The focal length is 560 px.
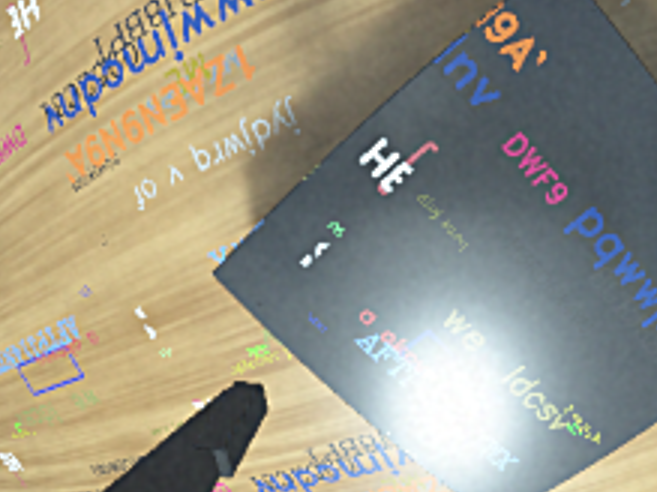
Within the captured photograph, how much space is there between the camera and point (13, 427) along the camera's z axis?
0.292 m

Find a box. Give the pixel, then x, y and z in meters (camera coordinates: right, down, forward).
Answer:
(514, 256), at (0.050, 0.003, 0.144)

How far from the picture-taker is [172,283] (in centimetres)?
22.0

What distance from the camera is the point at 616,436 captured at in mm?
156

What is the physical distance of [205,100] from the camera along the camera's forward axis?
7.47 inches

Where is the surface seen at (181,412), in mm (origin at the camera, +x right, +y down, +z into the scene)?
(-71, 75, 245)

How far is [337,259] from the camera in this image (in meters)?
0.157

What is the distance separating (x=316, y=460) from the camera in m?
0.236

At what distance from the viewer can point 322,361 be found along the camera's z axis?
171mm

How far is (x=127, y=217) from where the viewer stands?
21.5 centimetres

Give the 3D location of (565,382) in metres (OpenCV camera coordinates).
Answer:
(0.070, 0.042, 0.154)
